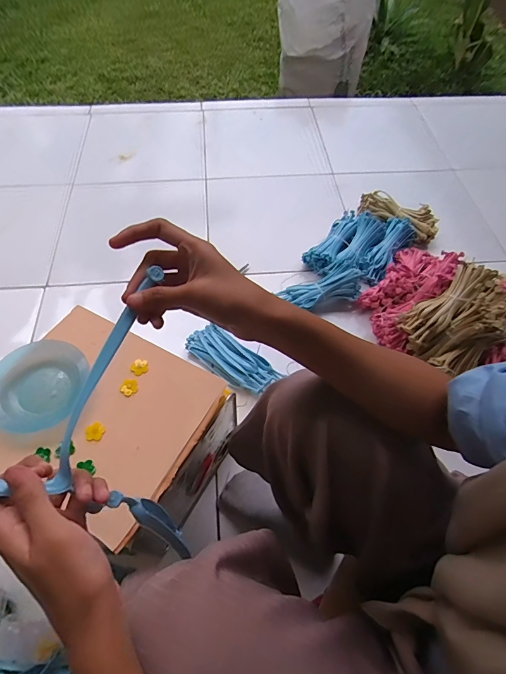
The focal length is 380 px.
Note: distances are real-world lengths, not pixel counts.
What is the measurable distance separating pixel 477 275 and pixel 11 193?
45.12 inches

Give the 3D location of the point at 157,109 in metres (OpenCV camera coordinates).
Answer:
(-0.320, -0.760, 1.260)

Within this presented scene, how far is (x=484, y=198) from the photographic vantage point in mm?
1336

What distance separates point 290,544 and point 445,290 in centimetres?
53.8

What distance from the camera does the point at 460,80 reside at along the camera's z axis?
174.0cm

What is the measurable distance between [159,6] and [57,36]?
61.4cm

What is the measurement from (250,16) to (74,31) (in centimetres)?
94.9

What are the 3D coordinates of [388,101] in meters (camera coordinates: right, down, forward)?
(0.463, -0.808, 1.293)

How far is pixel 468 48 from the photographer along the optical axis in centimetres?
164.1

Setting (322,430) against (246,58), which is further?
(246,58)

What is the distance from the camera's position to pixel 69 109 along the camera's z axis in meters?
1.280

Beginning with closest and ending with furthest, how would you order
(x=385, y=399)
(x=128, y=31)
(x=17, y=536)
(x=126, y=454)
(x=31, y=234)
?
(x=17, y=536) < (x=385, y=399) < (x=126, y=454) < (x=31, y=234) < (x=128, y=31)

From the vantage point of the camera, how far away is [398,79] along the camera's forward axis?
5.904ft

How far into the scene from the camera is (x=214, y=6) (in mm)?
2146

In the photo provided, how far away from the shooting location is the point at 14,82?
172.8 cm

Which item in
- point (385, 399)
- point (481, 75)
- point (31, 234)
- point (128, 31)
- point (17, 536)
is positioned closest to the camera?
point (17, 536)

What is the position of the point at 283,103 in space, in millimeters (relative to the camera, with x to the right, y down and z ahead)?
(101, -785, 1266)

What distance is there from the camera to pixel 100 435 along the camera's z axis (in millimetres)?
482

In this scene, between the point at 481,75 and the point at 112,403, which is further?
the point at 481,75

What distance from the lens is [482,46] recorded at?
1.597 metres

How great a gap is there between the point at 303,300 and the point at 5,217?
0.838 meters

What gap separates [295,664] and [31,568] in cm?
18.6

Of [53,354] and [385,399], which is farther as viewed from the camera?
[53,354]
